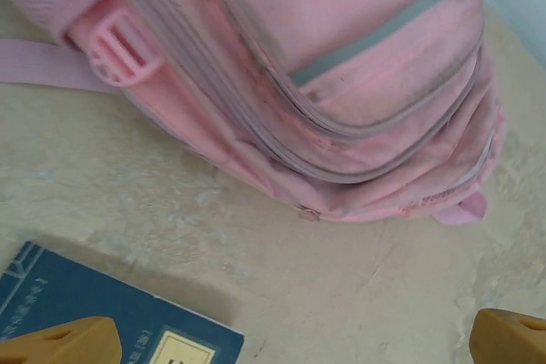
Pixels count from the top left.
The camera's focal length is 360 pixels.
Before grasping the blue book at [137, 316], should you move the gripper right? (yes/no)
no
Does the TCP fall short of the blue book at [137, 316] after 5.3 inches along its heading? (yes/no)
no
